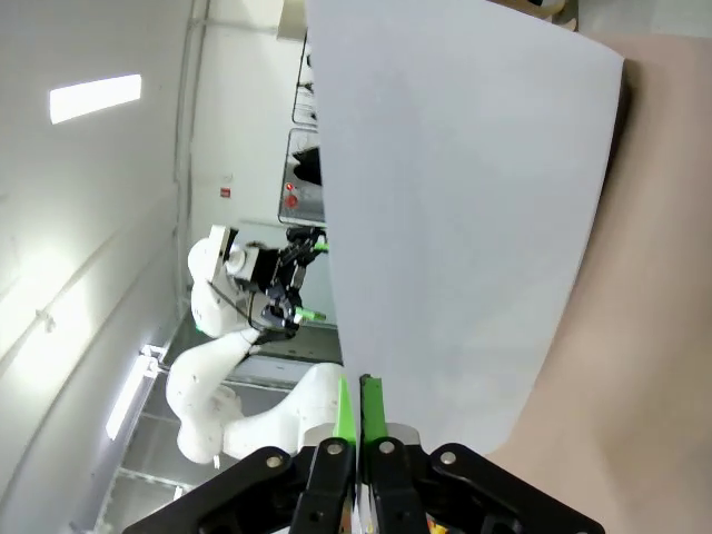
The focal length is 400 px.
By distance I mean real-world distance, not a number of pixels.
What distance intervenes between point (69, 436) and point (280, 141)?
3308 millimetres

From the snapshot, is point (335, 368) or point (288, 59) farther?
point (288, 59)

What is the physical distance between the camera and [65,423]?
7.238ft

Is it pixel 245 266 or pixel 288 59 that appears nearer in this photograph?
pixel 245 266

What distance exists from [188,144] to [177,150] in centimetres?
15.2

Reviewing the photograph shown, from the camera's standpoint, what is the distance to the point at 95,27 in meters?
1.82

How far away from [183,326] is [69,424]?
2.30m

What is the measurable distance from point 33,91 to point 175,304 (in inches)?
126.60

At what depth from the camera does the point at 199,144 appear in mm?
3851

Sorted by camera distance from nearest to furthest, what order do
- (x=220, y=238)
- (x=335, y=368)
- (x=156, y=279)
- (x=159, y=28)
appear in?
(x=220, y=238) < (x=335, y=368) < (x=159, y=28) < (x=156, y=279)

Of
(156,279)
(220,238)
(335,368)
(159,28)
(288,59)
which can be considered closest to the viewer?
(220,238)

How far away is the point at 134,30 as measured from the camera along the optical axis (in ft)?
7.51

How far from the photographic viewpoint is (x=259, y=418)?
0.88 m

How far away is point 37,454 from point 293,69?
3.84 m

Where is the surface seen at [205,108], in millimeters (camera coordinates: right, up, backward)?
(-1564, 1727, -3644)

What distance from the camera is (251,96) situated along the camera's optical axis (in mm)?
3587

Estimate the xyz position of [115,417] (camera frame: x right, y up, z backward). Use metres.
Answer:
(-2.151, -1.235, -2.943)

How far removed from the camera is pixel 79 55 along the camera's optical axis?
1.78m

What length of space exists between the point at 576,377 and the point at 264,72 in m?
3.90

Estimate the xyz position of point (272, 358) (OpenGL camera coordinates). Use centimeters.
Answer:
(-109.1, -101.8, -491.6)

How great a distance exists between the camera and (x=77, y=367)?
2393 millimetres

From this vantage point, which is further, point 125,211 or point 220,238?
point 125,211

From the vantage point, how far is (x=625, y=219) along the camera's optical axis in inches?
12.70
